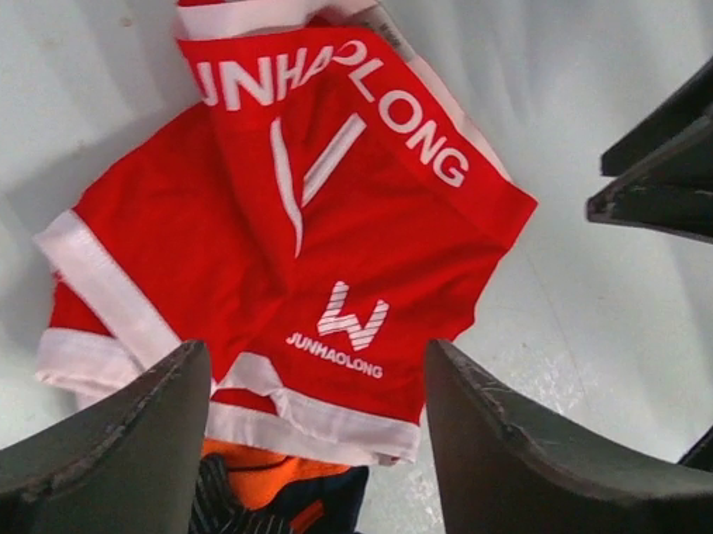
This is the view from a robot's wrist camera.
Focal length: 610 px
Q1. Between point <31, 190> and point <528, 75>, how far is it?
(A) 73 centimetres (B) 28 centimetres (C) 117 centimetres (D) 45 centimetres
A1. B

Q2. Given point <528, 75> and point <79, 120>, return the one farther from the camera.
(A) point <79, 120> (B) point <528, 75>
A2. B

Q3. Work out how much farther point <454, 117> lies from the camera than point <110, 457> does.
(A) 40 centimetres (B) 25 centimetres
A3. B

